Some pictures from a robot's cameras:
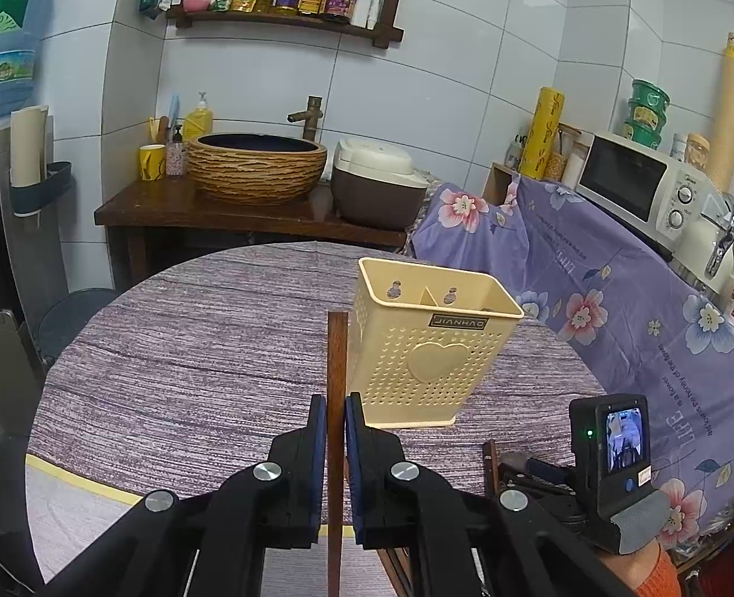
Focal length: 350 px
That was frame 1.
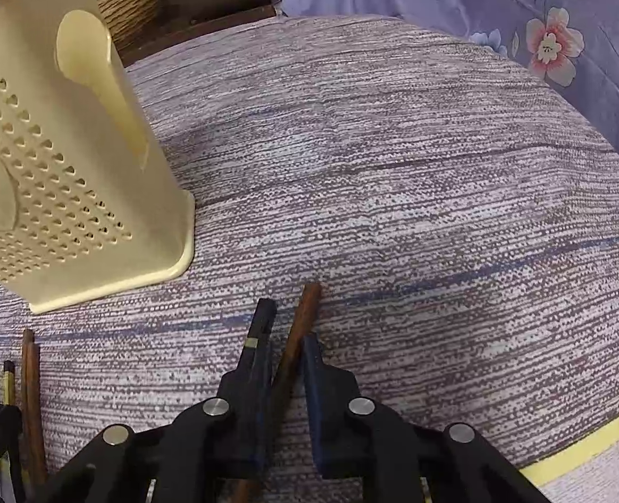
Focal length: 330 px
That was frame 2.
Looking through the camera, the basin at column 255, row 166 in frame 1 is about 28 in away.
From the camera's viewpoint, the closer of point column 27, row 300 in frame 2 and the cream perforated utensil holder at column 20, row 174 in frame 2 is the cream perforated utensil holder at column 20, row 174 in frame 2.
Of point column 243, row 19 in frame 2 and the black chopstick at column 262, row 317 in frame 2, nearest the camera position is the black chopstick at column 262, row 317 in frame 2.
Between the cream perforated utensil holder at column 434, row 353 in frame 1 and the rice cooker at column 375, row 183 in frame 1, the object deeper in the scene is the rice cooker.
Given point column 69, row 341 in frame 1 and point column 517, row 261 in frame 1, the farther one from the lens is point column 517, row 261 in frame 1.
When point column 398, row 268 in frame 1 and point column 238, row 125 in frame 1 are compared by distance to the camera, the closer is point column 398, row 268 in frame 1.
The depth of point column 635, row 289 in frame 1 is 26 in.
